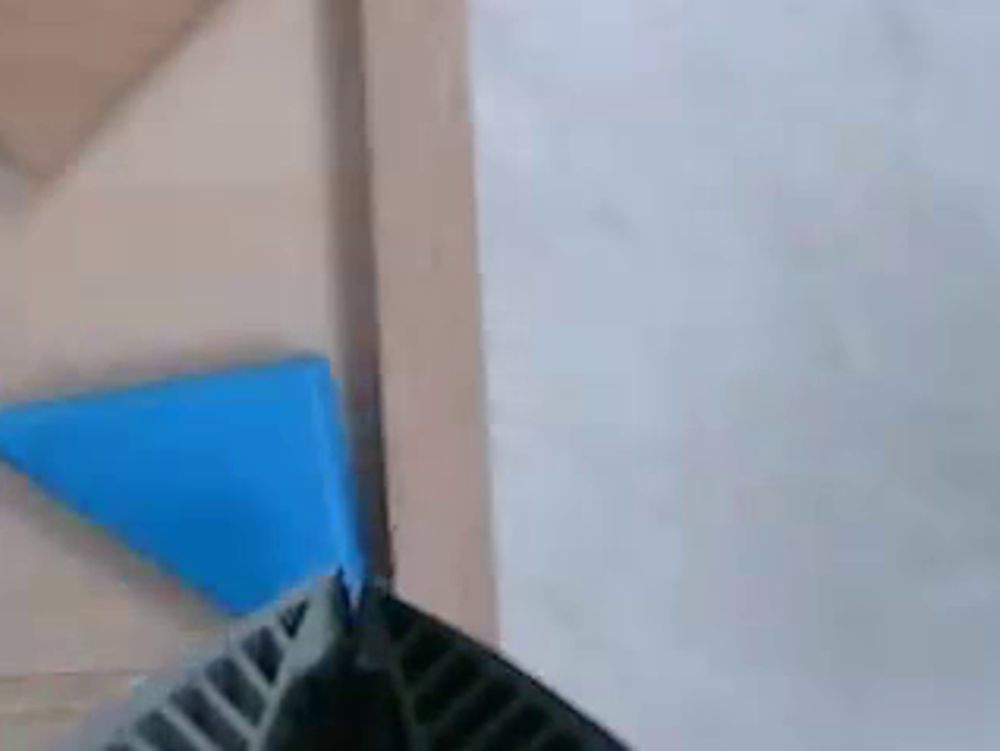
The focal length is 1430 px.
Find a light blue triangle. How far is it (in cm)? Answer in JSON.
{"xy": [199, 479], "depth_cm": 13.4}
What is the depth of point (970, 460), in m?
0.142
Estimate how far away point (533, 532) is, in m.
0.142
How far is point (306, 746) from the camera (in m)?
0.114
